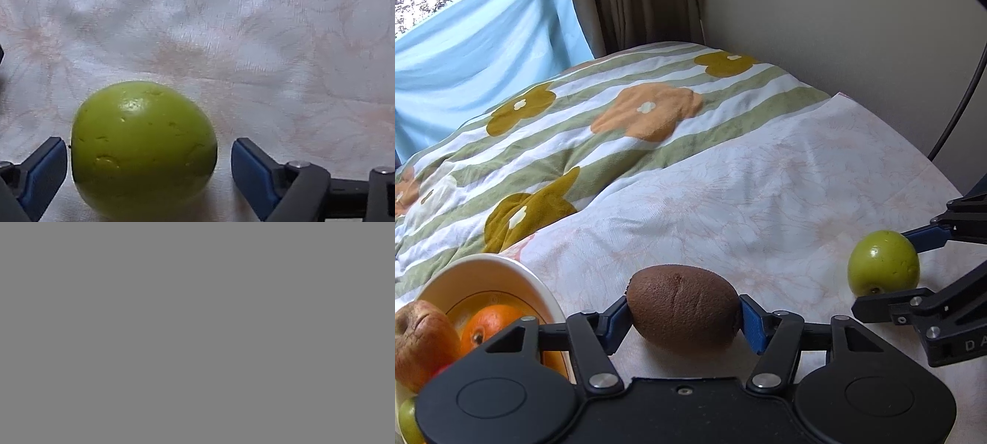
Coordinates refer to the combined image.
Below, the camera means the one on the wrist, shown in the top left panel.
the green apple at column 143, row 148 real width	4.8 cm.
the green apple at column 143, row 148 to the pale cloth at column 246, row 1 dist	12.0 cm.
